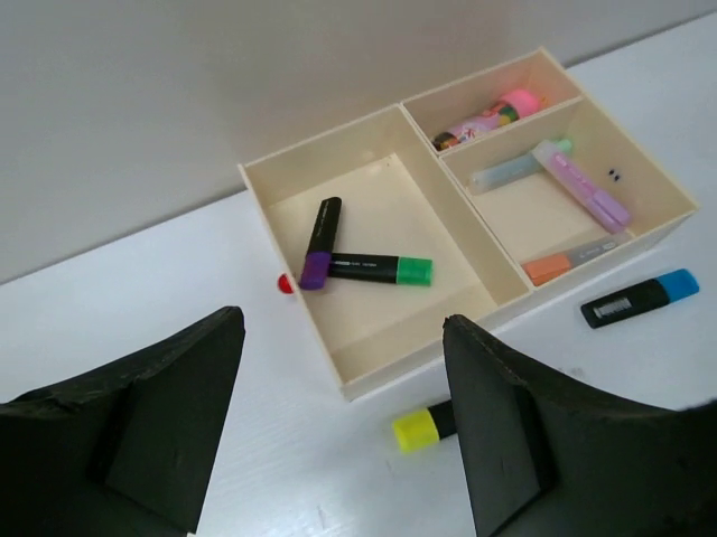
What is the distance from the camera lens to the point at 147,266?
1.446 ft

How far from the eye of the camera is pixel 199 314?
417 millimetres

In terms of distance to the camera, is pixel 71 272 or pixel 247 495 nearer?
pixel 247 495

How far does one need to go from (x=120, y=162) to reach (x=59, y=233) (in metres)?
0.105

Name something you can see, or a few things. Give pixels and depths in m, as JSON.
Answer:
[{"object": "yellow-tipped marker", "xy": [426, 423], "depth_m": 0.352}, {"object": "purple-tipped marker", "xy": [319, 243], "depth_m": 0.418}, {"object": "green-tipped marker", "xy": [375, 269], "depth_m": 0.410}, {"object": "beige tray", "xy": [370, 375], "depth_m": 0.323}, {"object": "blue-tipped marker", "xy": [639, 300], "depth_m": 0.392}]

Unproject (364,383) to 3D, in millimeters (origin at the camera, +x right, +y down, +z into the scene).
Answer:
(5, 85, 336)

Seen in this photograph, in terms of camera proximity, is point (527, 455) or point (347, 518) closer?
point (527, 455)

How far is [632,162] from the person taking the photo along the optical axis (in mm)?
402

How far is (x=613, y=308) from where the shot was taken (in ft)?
1.284

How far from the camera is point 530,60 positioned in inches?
17.84

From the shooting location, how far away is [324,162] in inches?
17.56

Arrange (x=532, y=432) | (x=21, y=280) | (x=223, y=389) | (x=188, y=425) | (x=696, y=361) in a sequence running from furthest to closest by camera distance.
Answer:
1. (x=21, y=280)
2. (x=696, y=361)
3. (x=223, y=389)
4. (x=188, y=425)
5. (x=532, y=432)

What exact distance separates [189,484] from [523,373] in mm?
83

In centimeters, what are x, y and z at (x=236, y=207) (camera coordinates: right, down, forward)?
(-12.9, -6.9, 46.8)

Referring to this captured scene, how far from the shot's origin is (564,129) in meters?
0.450

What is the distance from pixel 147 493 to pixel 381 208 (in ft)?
1.285

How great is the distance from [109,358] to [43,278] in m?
0.122

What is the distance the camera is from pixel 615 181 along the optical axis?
0.428 m
